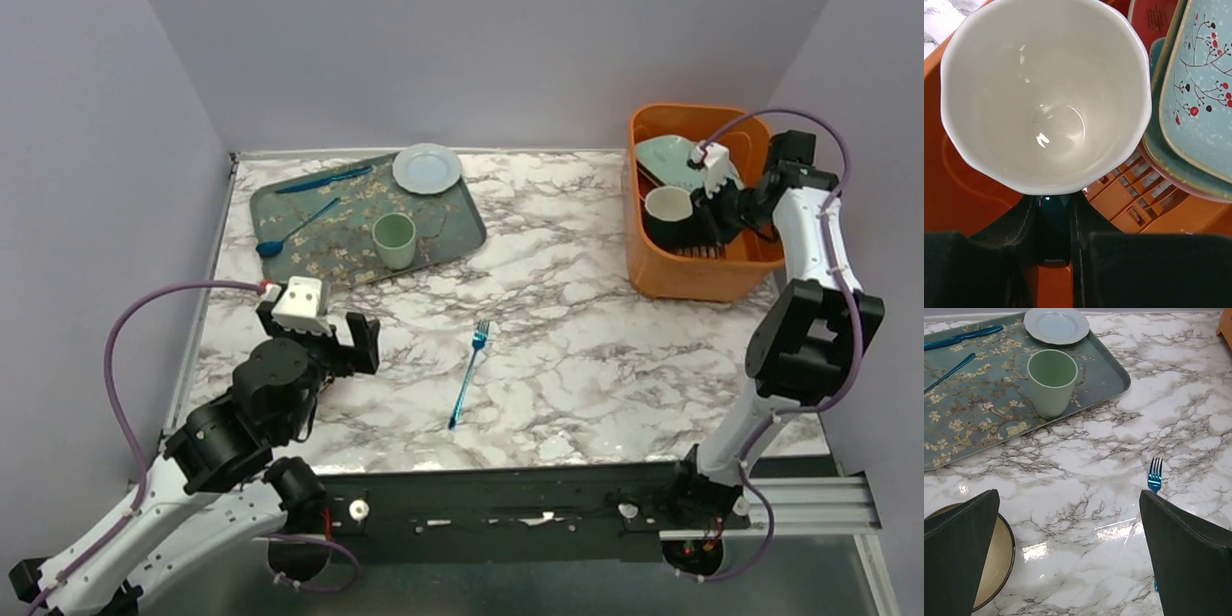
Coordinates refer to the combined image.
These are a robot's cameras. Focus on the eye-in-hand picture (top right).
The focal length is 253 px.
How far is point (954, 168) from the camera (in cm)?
17.1
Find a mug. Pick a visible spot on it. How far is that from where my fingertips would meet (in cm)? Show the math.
Where the fingertips would meet: pixel (1055, 189), depth ≈ 14.9 cm
Mug: pixel (1045, 96), depth ≈ 13.1 cm
Forward = object depth - fingertip depth = 13.1 - 14.9 = -1.8 cm
Right of the fingertips ≈ -0.5 cm
Down from the fingertips ≈ -5.0 cm
Total distance = sqrt(forward^2 + right^2 + down^2) = sqrt((-1.8)^2 + (-0.5)^2 + (-5.0)^2) = 5.3 cm
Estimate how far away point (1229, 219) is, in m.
0.264
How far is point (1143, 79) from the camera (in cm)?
9.7
